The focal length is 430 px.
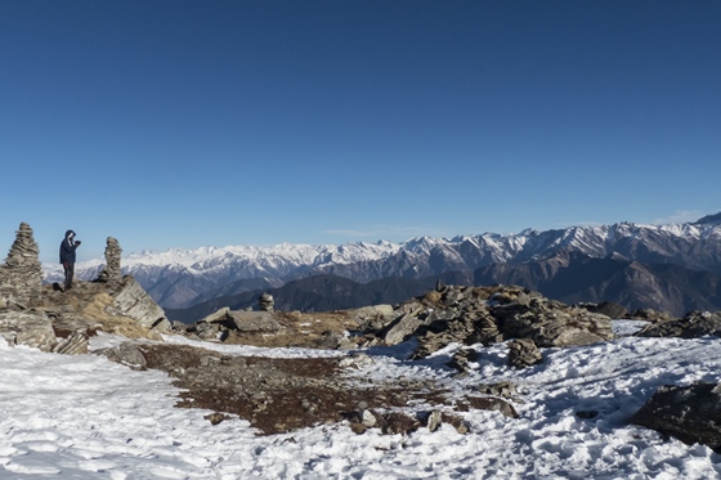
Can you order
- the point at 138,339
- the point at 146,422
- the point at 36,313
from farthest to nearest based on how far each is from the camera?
the point at 138,339 → the point at 36,313 → the point at 146,422

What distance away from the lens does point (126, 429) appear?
502 inches

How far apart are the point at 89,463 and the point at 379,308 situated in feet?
163

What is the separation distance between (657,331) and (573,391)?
13085 mm

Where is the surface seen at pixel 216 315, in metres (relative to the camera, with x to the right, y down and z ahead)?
(-15.94, 8.53, 48.14)

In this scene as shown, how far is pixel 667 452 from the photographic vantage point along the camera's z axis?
448 inches

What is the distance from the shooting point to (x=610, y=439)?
40.4 ft

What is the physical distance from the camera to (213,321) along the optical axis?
4745 centimetres

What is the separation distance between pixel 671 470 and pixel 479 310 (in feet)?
71.0

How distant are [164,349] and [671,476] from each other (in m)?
24.8

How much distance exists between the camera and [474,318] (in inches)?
1226

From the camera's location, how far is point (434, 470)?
38.0 feet

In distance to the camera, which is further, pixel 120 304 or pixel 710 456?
pixel 120 304

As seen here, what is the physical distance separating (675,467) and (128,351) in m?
22.8

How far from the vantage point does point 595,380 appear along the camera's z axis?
17.8 m

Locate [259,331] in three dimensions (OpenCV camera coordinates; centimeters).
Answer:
(-1010, 922, 4329)

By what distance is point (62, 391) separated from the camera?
52.7 ft

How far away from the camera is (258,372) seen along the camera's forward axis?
869 inches

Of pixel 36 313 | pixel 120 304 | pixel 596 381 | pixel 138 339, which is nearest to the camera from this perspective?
pixel 596 381

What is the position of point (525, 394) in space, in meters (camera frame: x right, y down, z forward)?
(6.61, 6.21, 17.29)

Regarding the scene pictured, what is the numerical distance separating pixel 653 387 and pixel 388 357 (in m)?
15.8

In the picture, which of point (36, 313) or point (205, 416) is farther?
point (36, 313)

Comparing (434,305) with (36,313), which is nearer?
(36,313)
